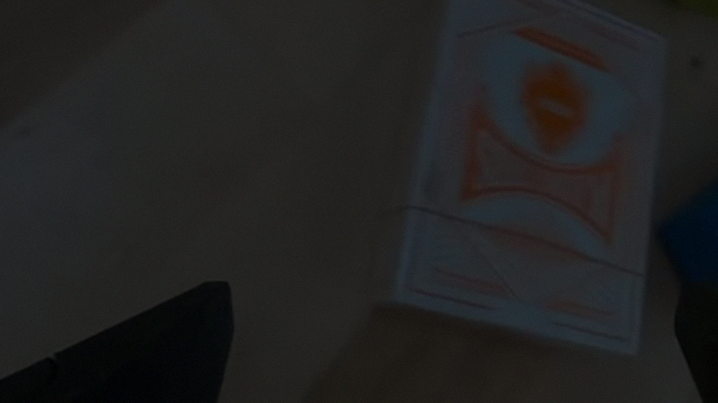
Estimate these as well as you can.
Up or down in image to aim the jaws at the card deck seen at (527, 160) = up
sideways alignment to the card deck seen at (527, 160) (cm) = 1.9 right
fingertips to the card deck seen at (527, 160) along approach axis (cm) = 4.8
